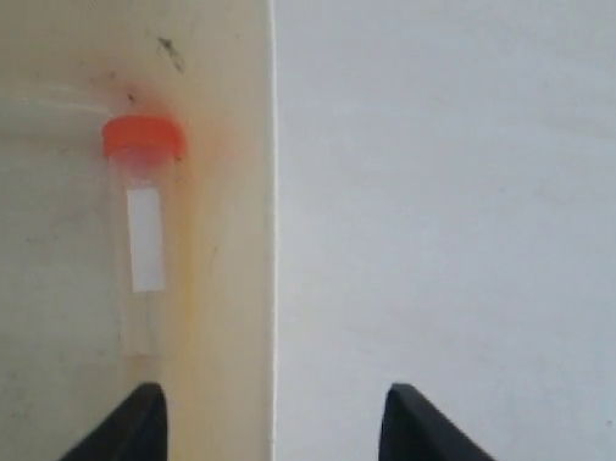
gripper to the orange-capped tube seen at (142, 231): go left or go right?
Left, I think.
